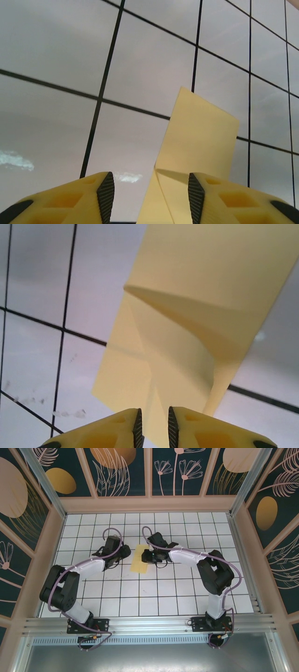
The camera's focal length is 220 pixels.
(1) Measure how far the paper @ (195, 313) sits above or below the gripper's centerline in the wrist view. (Unit: inches) Leave out the unit. Use signs: + is up.
Solution: 0.9
(2) I need to line up with the paper @ (195, 313). How far sideways in inches? Leave out the unit. Positive means right.
Solution: 1.0
(3) How much approach distance remains between the fingertips and the paper @ (195, 313) in inches? Leave out the unit.
Solution: 2.5
